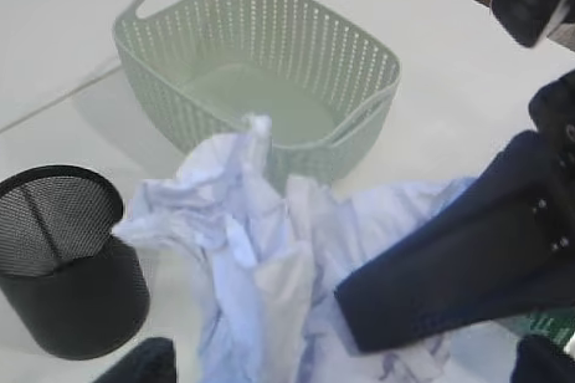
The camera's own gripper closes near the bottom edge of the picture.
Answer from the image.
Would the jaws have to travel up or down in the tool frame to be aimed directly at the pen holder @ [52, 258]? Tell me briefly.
It's down.
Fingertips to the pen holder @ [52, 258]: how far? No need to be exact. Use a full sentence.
The distance from the fingertips to the pen holder is 36cm.
